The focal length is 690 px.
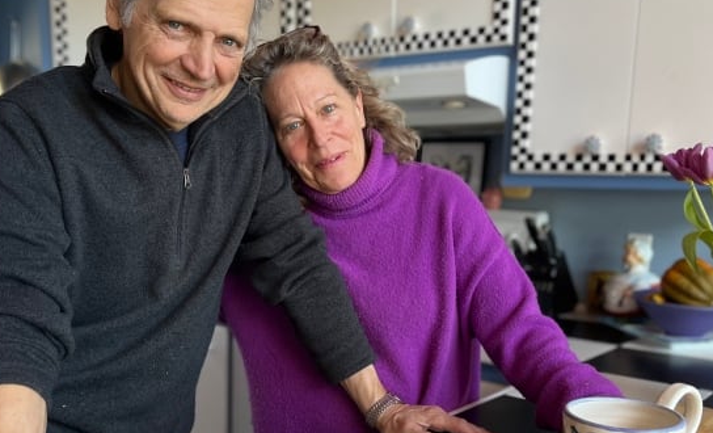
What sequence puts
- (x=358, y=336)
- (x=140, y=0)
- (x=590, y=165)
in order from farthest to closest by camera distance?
(x=590, y=165)
(x=358, y=336)
(x=140, y=0)

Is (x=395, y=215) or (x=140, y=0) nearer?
(x=140, y=0)

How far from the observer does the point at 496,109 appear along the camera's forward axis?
6.28 ft

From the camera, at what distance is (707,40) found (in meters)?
1.59

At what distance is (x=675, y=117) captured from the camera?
5.37ft

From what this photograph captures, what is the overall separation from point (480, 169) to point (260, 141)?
1.39m

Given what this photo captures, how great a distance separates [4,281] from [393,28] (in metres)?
1.54

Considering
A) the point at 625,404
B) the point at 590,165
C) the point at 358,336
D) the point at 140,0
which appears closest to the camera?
the point at 625,404

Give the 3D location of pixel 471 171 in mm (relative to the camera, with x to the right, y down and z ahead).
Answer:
(378, -148, 2265)

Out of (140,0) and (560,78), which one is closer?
(140,0)

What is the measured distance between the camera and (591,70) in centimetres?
174

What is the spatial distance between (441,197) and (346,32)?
4.05 feet

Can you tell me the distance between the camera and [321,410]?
1.01m

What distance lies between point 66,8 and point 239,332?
7.10 feet

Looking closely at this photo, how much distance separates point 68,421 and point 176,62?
0.47 meters

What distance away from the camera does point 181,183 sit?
0.87 metres

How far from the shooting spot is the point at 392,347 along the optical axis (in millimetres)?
1016

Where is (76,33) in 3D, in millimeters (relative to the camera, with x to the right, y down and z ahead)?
(-1095, -713, 2741)

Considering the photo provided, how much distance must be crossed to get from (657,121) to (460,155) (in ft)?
2.40

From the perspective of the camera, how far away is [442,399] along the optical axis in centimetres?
103

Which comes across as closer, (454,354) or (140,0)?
(140,0)

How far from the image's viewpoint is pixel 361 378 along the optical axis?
953 millimetres

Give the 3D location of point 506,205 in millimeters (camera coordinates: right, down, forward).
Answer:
(484, -35, 2211)
